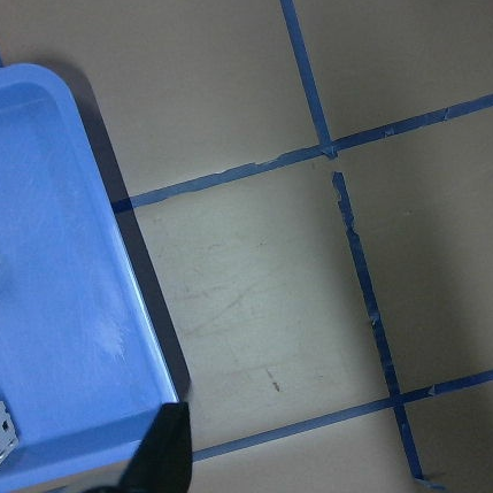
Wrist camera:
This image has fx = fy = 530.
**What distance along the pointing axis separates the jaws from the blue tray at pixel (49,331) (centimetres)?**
30.0 cm

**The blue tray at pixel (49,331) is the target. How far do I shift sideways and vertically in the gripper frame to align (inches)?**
left 9.4 in; down 2.9 in

